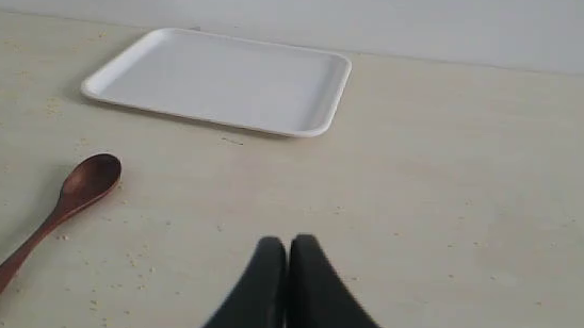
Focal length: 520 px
**Side offset from my fingertips to the dark wooden spoon? Measure in inches. Reply in plain English.**
About 6.7 in left.

**How far does the TCP still need to travel forward to reach the level of the dark wooden spoon? Measure in inches. Reply in plain English.**
Around 9.0 in forward.

